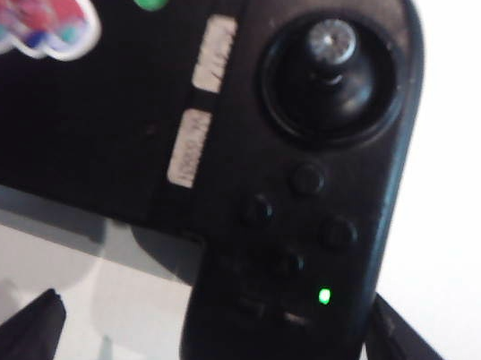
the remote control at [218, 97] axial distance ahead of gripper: 3.1 cm
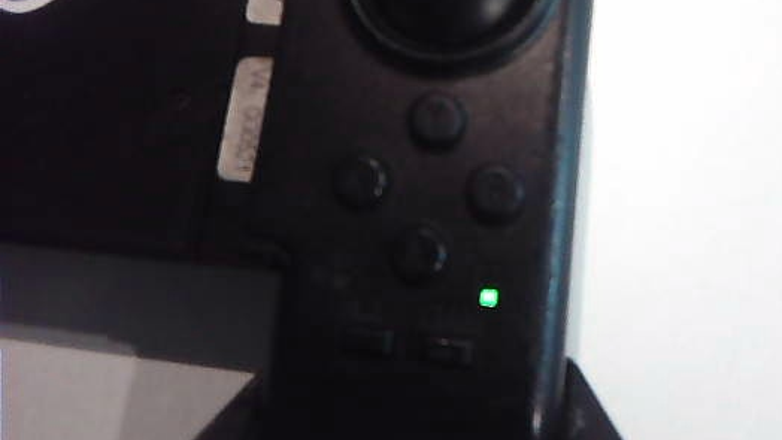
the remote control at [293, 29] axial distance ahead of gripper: 3.4 cm
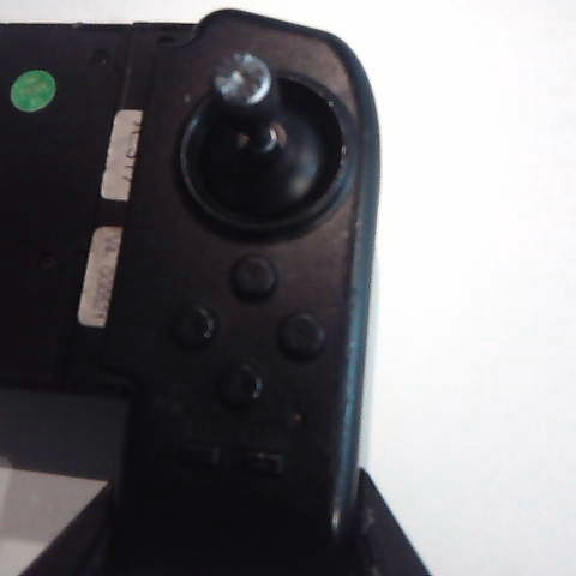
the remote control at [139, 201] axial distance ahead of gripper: 3.4 cm
